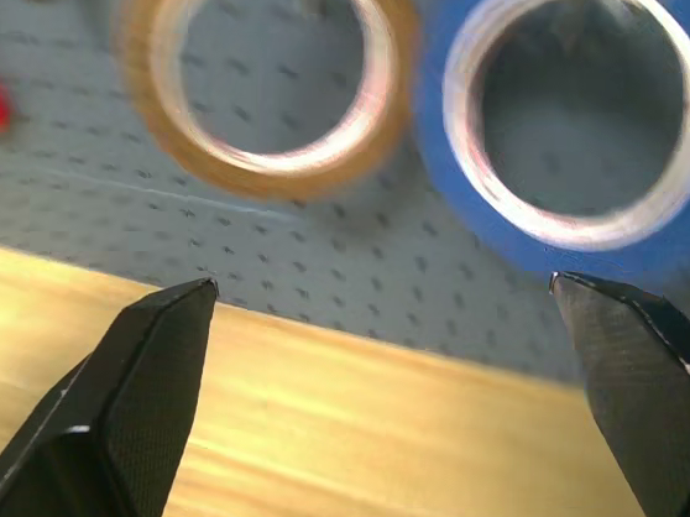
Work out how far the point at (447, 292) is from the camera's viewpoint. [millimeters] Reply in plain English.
Roughly 288 millimeters from the viewpoint.

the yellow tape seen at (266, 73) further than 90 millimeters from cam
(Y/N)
Y.

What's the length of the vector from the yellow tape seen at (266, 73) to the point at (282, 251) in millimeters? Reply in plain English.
The distance is about 116 millimeters.

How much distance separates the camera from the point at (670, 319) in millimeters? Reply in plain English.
Estimated at 75 millimeters.

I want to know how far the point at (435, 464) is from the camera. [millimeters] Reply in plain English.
Roughly 268 millimeters.

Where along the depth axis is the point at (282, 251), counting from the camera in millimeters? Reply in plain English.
About 305 millimeters.

